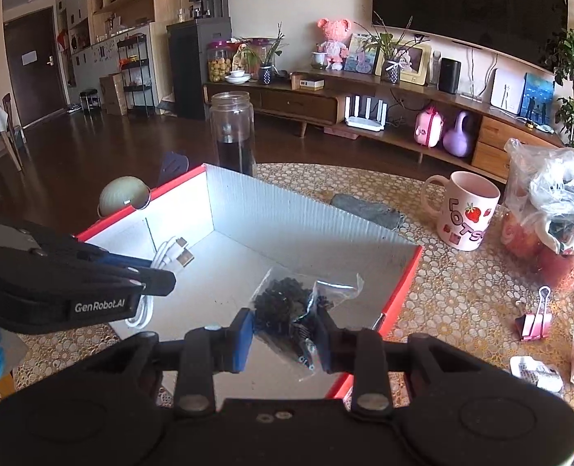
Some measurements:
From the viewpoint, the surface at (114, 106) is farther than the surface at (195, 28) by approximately 98 centimetres.
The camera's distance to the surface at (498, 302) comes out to 32 centimetres.
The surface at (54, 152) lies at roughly 228 centimetres from the camera.
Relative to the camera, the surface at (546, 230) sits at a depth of 30 centimetres.
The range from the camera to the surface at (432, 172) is 160 centimetres.
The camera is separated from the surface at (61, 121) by 330 centimetres.
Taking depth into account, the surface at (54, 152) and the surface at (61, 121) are 164 centimetres apart.
